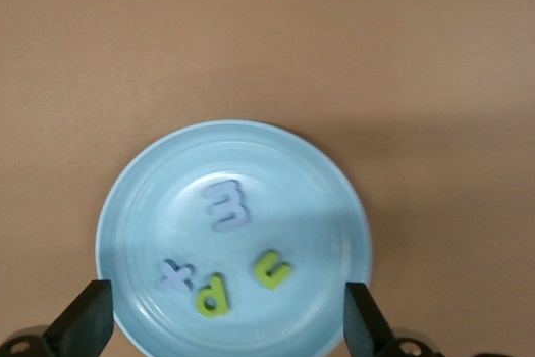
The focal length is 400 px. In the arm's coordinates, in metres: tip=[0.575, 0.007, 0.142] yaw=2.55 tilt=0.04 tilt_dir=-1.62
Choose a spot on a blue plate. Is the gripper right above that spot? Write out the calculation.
Blue plate: at (232, 241)
Spot straight below the gripper: (243, 226)
Error right in the image ≈ -0.010 m
Error up in the image ≈ -0.013 m
Image right, in the arm's axes = (cos(yaw), sin(yaw)) = (cos(2.55), sin(2.55)) = (-0.830, 0.558)
Image up, in the arm's axes = (-sin(yaw), cos(yaw)) = (-0.558, -0.830)
Move = error right × image right + error up × image up = -0.010 × (-0.830, 0.558) + (-0.013) × (-0.558, -0.830) = (0.016, 0.005) m
New position = tip + move = (0.575, 0.007) + (0.016, 0.005) = (0.591, 0.012) m
Distance to move = √(0.016² + 0.005²) = 0.017 m
Lined up (within 0.02 m)? 0.017 < 0.02, so yes
